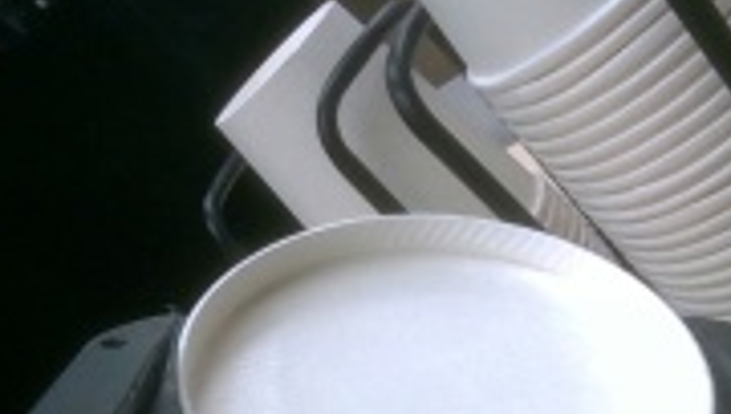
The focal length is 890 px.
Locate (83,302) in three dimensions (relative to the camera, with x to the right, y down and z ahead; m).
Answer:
(-0.404, 0.137, 1.247)

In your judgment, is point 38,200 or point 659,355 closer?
point 659,355

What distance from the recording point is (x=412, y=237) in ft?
0.37

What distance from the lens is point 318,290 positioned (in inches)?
3.96

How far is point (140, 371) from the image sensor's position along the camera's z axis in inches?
3.26

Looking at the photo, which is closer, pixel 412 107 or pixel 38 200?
pixel 412 107

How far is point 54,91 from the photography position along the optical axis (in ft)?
4.27

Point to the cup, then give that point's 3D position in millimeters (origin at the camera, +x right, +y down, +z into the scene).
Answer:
(444, 379), at (8, 17, 88)

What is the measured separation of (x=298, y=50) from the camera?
0.26 m

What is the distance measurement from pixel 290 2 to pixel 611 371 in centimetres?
138.0

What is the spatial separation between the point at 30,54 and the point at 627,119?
1230 millimetres

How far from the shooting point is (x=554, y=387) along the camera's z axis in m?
0.09

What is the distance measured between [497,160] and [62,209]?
1097 mm

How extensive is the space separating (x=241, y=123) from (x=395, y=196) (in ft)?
0.17

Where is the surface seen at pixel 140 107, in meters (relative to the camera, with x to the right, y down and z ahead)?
(-0.346, -0.149, 1.376)

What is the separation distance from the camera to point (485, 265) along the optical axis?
11.0cm

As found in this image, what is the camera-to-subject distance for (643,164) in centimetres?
20.2

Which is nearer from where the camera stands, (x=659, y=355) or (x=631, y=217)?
(x=659, y=355)
